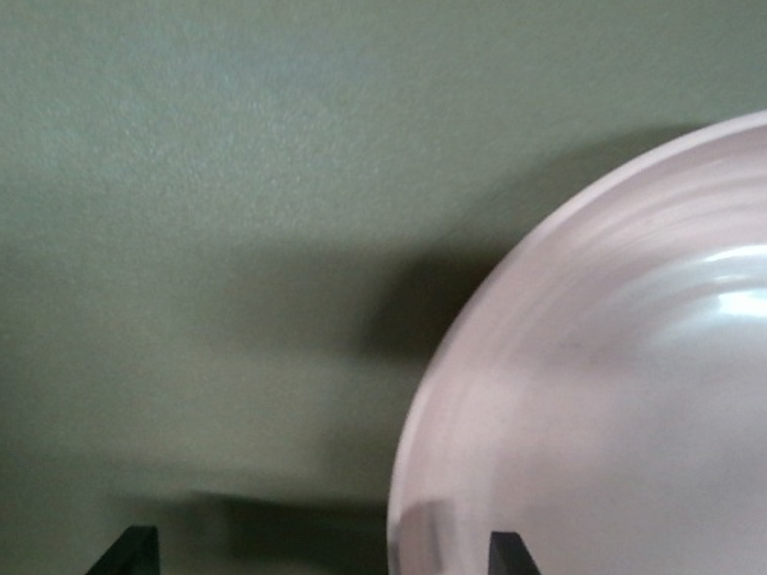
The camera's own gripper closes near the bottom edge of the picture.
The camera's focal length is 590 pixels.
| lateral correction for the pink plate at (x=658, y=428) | Right: 0.092 m. |
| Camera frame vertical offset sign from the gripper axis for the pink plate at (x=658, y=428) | Up. |
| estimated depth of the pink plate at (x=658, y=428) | 0.159 m. |
